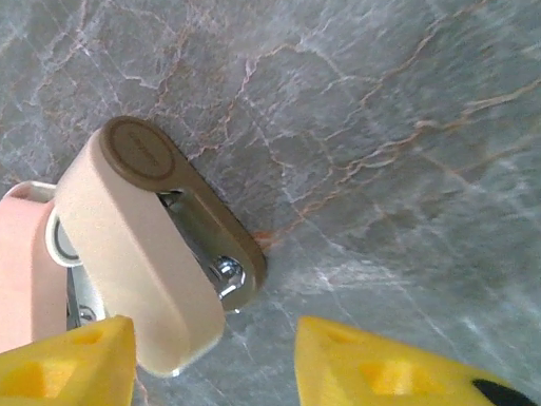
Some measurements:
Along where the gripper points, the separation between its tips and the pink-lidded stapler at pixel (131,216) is 2cm.
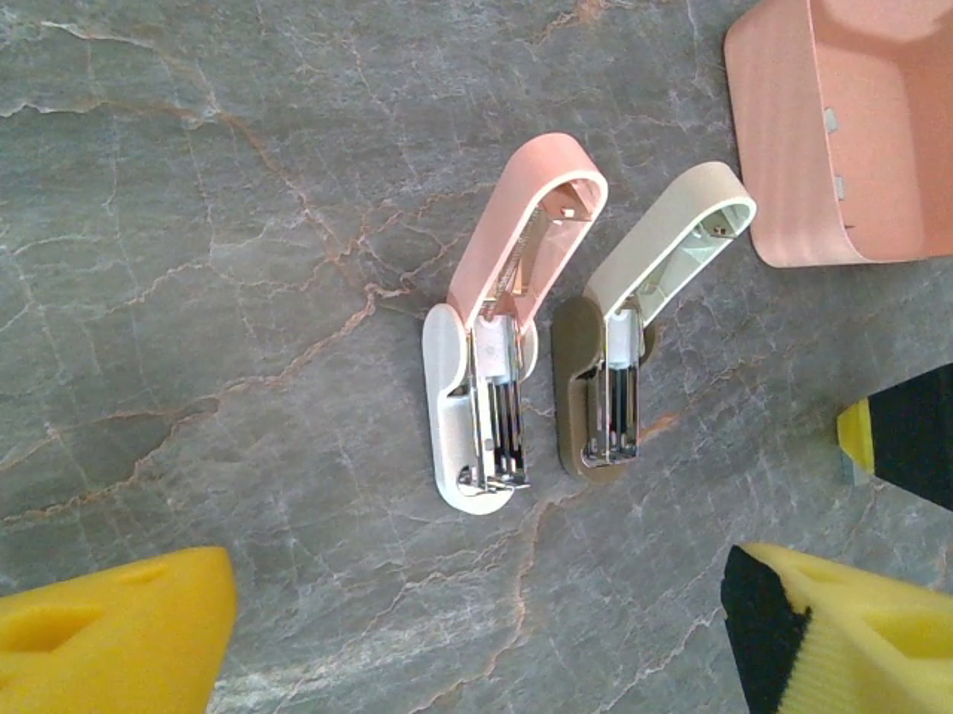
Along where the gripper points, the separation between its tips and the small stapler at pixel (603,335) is 11cm.
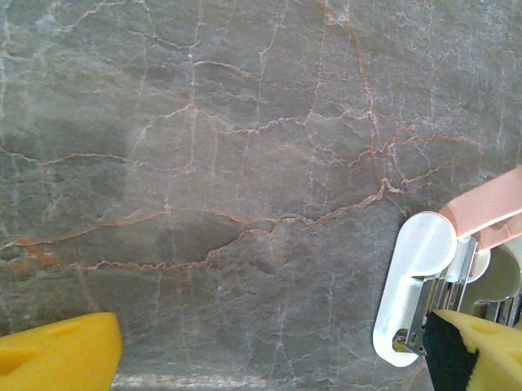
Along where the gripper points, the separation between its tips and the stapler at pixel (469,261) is 5cm.
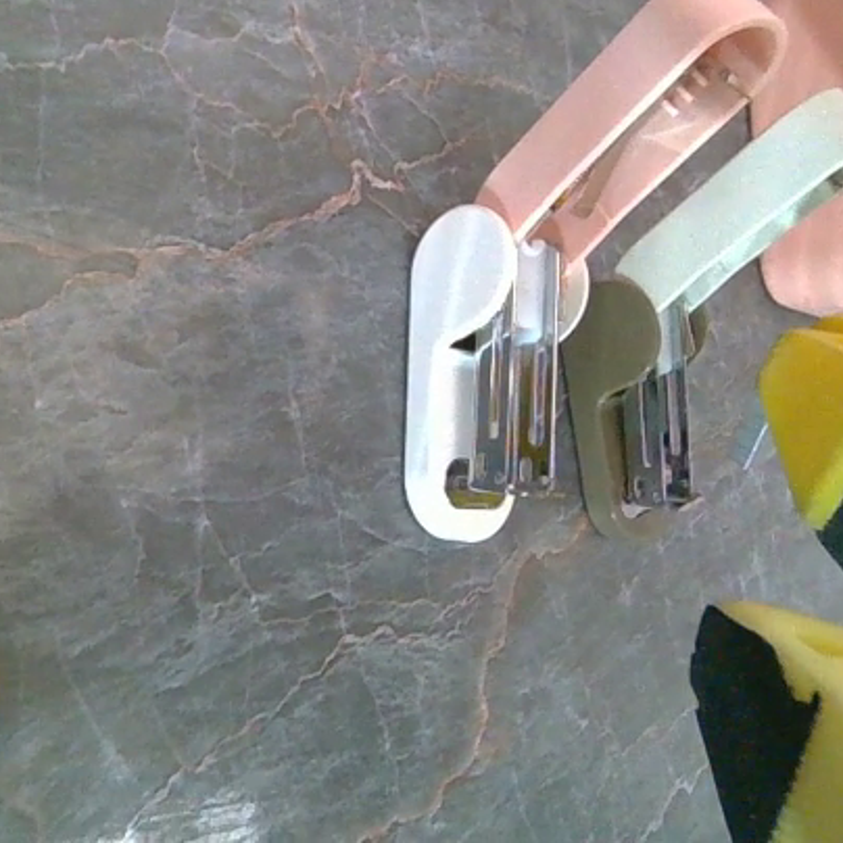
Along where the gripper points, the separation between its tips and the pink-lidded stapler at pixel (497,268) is 8cm.
